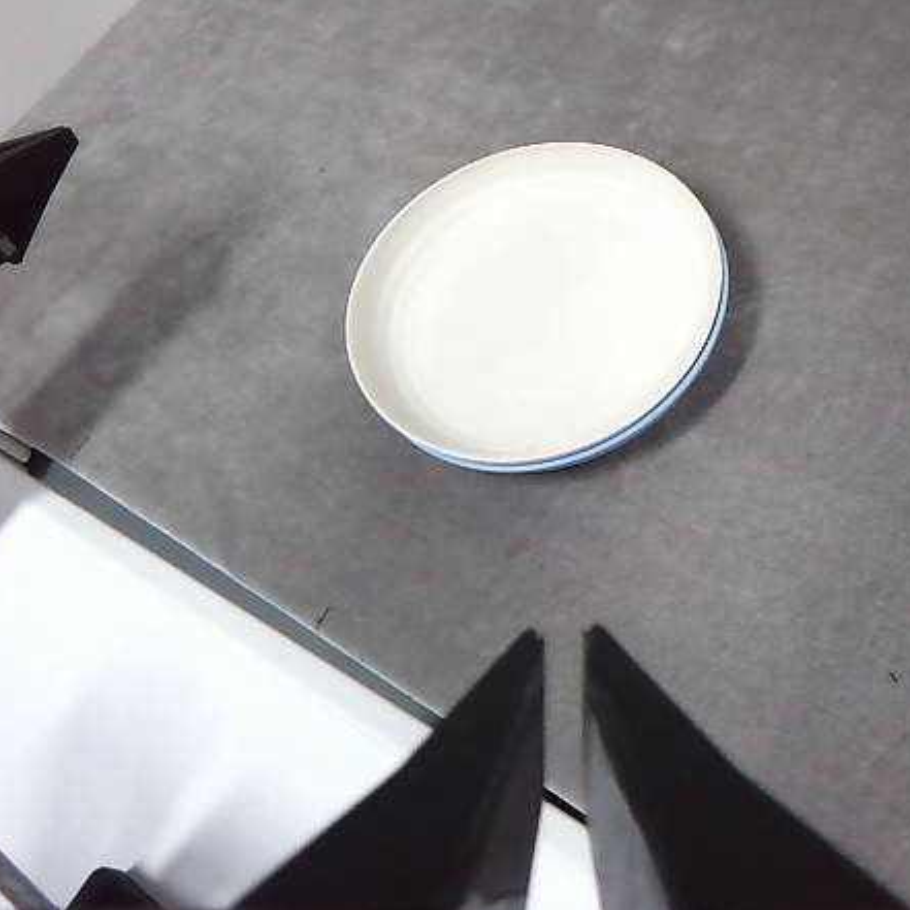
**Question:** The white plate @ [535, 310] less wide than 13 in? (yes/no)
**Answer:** yes

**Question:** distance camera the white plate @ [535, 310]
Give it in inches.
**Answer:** 20.0 in

